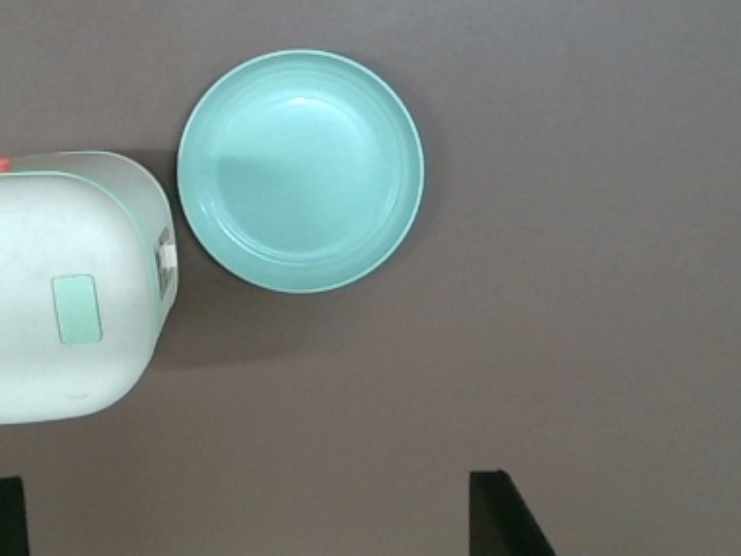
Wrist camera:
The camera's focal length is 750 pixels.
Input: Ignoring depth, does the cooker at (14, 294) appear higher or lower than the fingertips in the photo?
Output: higher
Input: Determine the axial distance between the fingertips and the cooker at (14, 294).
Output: 300 millimetres
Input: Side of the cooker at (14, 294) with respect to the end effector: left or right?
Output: left
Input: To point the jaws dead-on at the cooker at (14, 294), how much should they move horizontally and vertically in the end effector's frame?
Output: left 168 millimetres, down 39 millimetres
